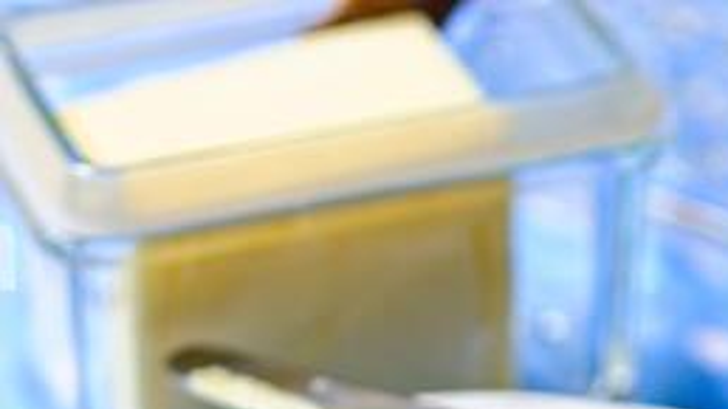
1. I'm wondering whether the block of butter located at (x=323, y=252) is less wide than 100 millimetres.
Yes
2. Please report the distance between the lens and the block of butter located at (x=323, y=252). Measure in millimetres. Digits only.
676
